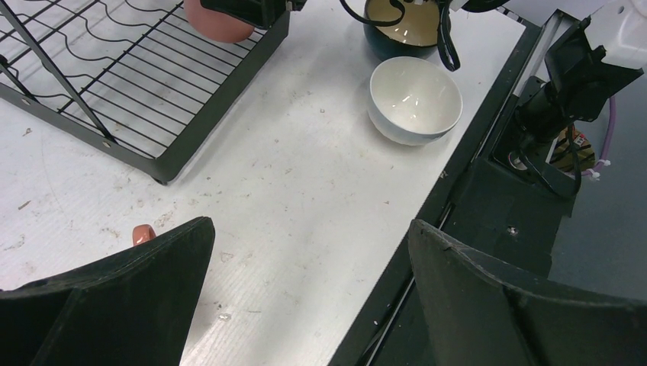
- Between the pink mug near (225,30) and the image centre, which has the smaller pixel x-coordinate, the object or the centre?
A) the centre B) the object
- B
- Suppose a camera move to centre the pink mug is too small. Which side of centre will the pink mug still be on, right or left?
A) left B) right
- A
